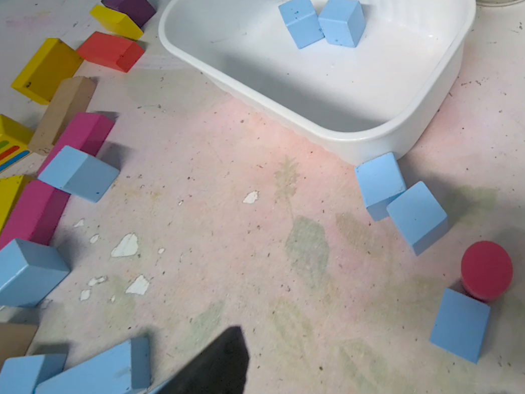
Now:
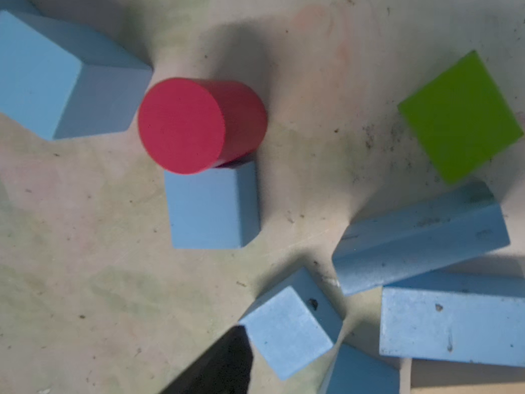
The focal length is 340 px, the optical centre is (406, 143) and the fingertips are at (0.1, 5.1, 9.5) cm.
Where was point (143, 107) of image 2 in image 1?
[469, 249]
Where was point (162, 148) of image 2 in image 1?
[472, 276]
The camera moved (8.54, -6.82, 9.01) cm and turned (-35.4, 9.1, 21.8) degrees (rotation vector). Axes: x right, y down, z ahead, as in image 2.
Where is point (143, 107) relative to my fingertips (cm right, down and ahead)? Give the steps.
Same point in image 1: (469, 249)
Lens distortion: small
Without the rotation = (469, 249) rotated by (35.4, -9.1, -21.8) degrees = (408, 16)
Parallax in x = 408 - 143 = 265 px
Pixels from centre = 408 - 406 = 2 px
Depth = (focal length × move right - pixels from centre × move ahead) / parallax = (340 × 8.54 - 2 × 9.01) / 265 = (2903.6 - 18.02) / 265 = 2885.58 / 265 = 10.9 cm
Right of the camera = (x - centre x) × depth / focal length = (143 - 406) × 10.9 / 340 = -8.4 cm
Down from the camera = (y - centre y) × depth / focal length = (107 - 143) × 10.9 / 340 = -1.2 cm
Offset = (right, down, depth) - fingertips = (-8.4, -1.2, 10.9) - (0.1, 5.1, 9.5) = (-8.5, -6.3, 1.4) cm
Between the fingers? no
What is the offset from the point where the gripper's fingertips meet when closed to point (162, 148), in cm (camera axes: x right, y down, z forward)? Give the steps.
Same point in image 1: (472, 276)
Lens distortion: small
Without the rotation = (472, 276) rotated by (35.4, -9.1, -21.8) degrees = (419, 40)
Parallax in x = 419 - 162 = 257 px
Pixels from centre = 419 - 406 = 13 px
Depth = (focal length × move right - pixels from centre × move ahead) / parallax = (340 × 8.54 - 13 × 9.01) / 257 = (2903.6 - 117.13) / 257 = 2786.47 / 257 = 10.8 cm
Right of the camera = (x - centre x) × depth / focal length = (162 - 406) × 10.8 / 340 = -7.8 cm
Down from the camera = (y - centre y) × depth / focal length = (148 - 143) × 10.8 / 340 = 0.2 cm
Offset = (right, down, depth) - fingertips = (-7.8, 0.2, 10.8) - (0.1, 5.1, 9.5) = (-7.9, -4.9, 1.3) cm
Between the fingers? no
